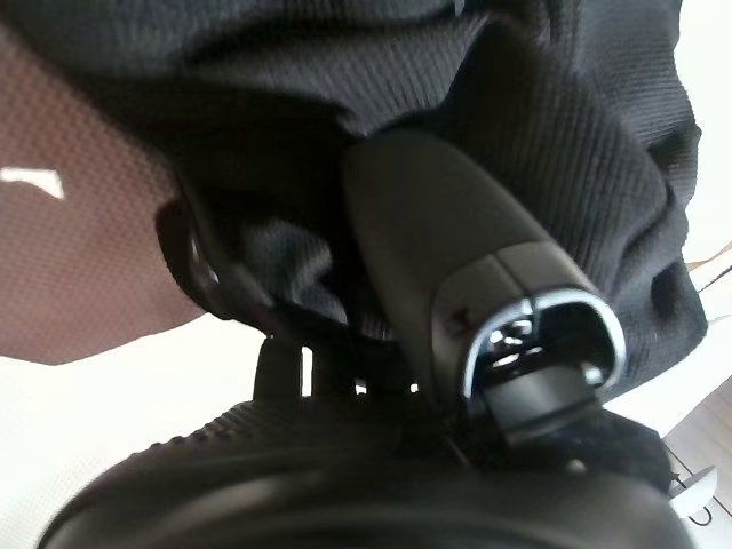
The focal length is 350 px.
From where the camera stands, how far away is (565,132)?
0.091 meters

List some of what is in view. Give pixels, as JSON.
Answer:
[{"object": "dark knit cloth", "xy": [572, 126]}]
